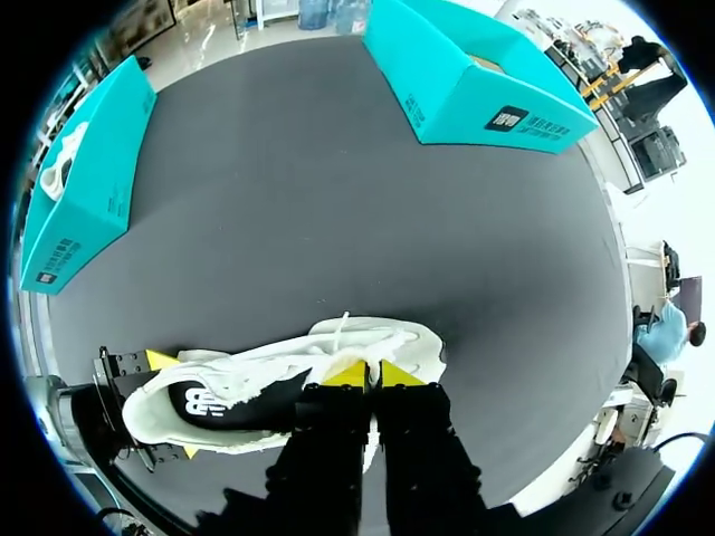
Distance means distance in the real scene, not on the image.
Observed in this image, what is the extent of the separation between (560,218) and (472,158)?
20.7 centimetres

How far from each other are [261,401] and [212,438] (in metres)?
0.072

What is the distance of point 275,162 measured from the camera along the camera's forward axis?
0.228m

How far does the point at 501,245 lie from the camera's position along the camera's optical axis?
27.5cm

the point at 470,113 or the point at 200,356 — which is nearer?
the point at 200,356

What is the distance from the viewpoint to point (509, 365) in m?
0.260

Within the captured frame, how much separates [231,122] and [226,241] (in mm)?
174

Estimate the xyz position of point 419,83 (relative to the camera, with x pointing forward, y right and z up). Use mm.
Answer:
(209, 53, 231)

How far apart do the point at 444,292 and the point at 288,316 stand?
165 mm

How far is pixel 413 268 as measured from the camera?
24.6 cm

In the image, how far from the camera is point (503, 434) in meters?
0.249

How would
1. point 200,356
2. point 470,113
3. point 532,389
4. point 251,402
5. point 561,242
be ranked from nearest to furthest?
1. point 251,402
2. point 200,356
3. point 470,113
4. point 532,389
5. point 561,242

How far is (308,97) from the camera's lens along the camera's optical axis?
0.245 metres

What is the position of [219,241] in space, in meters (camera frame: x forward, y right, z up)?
(0.208, -0.166, 0.035)

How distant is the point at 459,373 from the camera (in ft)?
0.803

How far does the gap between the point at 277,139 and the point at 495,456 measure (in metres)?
0.537

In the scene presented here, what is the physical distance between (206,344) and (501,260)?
0.362 m

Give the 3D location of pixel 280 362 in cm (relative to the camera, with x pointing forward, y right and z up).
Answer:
(16.6, -7.5, -6.9)

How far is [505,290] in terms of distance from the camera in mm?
269

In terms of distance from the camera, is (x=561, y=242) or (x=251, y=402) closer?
(x=251, y=402)

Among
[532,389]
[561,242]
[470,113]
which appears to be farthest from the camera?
[561,242]

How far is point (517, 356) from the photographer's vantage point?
0.867 ft

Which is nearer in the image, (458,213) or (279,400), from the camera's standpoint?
(279,400)
